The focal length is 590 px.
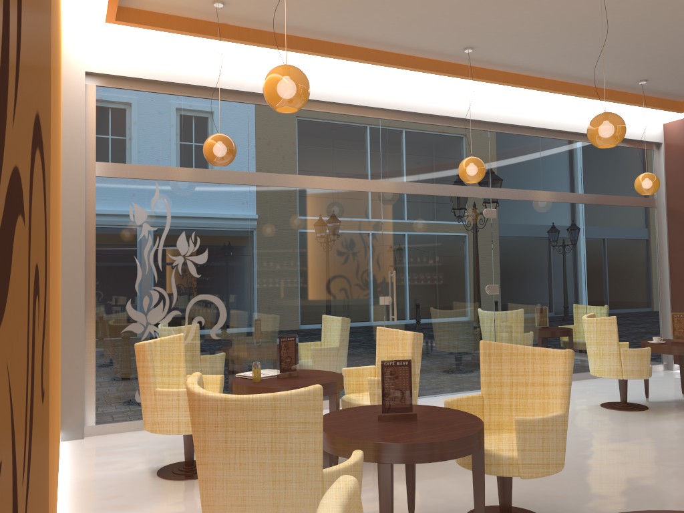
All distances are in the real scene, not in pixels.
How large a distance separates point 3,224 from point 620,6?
20.9ft

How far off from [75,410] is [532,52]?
6100 millimetres

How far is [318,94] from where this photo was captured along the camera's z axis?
674 cm

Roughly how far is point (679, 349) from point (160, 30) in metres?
6.21

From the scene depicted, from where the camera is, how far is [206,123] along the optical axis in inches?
247

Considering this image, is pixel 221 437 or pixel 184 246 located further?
pixel 184 246

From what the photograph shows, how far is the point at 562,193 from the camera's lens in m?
8.34

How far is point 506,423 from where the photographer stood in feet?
12.3

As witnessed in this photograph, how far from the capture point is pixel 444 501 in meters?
3.80

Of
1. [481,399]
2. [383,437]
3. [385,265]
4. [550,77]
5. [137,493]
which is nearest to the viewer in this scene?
[383,437]

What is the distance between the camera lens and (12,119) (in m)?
0.59

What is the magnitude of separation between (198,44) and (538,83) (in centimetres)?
425

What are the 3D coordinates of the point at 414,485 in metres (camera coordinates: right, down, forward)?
(0.42, 1.33, 3.45)

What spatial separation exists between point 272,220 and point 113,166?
1700 millimetres

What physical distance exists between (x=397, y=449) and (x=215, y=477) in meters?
0.83

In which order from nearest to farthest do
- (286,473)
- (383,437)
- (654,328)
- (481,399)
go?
(286,473) → (383,437) → (481,399) → (654,328)

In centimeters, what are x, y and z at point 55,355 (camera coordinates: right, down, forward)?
(-134, 46, 277)

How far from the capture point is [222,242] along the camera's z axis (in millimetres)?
6278

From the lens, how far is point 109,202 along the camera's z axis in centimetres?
582

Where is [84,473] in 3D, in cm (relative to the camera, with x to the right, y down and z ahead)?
(-196, 165, 451)

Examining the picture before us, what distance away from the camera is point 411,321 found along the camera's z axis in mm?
7201

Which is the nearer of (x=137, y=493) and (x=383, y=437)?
(x=383, y=437)

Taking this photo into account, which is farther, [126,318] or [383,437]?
[126,318]
